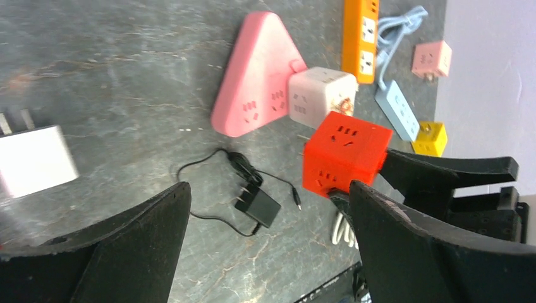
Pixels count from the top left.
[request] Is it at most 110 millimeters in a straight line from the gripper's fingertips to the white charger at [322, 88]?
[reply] No.
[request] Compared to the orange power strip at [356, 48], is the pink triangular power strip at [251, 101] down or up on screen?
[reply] down
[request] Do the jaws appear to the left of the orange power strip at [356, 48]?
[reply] Yes.
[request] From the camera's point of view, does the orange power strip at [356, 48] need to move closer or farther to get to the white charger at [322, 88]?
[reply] closer
